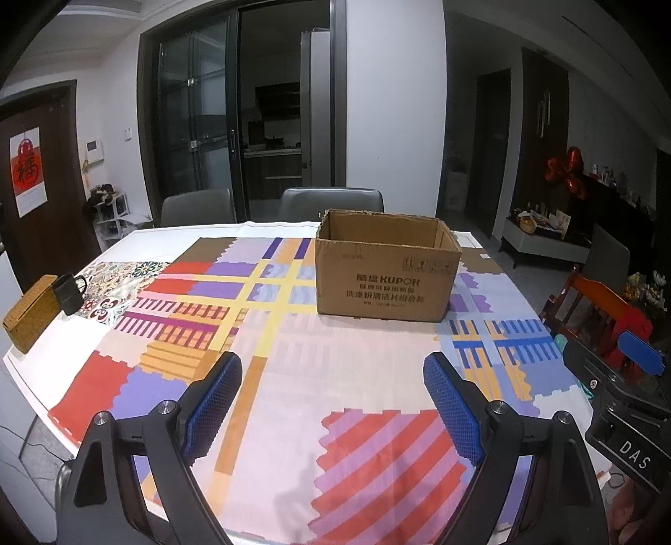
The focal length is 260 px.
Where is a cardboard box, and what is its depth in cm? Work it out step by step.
Pixel: (381, 266)
Opposite edges: (315, 261), (456, 271)
Apparent span = sqrt((456 - 315)^2 + (271 - 261)^2) = 141 px
Physical span: about 22.7 cm
Depth = focal length * physical span / apparent span = 260 * 22.7 / 141 = 41.9 cm
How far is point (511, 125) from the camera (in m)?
1.821
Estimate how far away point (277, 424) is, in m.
0.291
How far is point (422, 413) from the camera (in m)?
0.299
